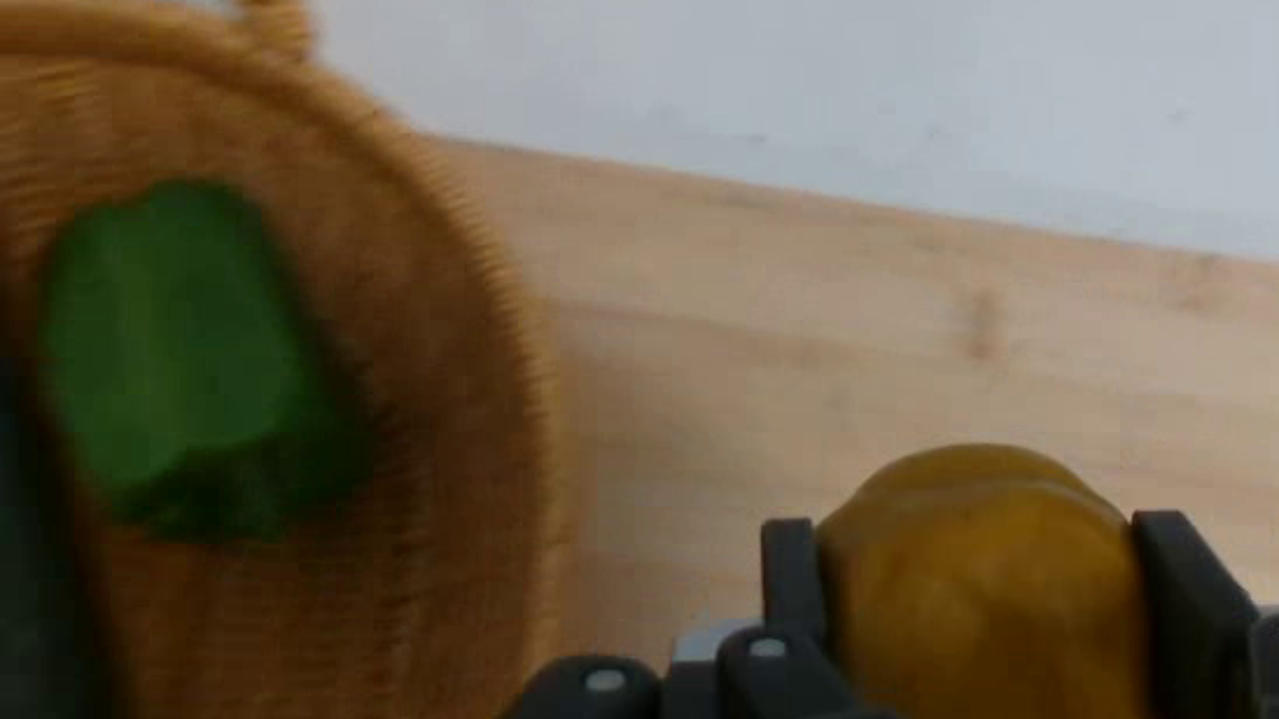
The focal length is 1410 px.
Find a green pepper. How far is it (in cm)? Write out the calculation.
Position in the image: (187, 363)
Endpoints: (93, 208), (280, 534)
Apparent size = sqrt((280 - 93)^2 + (534 - 208)^2) = 376 px
Physical size ≈ 9.3 cm
Depth = focal length * physical size / apparent size = 1410 * 9.3 / 376 = 34.9 cm
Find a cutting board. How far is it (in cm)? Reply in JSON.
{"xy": [934, 363], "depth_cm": 39.3}
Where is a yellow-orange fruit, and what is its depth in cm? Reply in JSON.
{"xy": [1004, 631], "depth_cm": 17.1}
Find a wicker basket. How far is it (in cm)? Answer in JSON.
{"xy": [444, 573], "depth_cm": 37.7}
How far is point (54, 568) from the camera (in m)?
0.341
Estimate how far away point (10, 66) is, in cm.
38.7
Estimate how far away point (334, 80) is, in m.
0.358
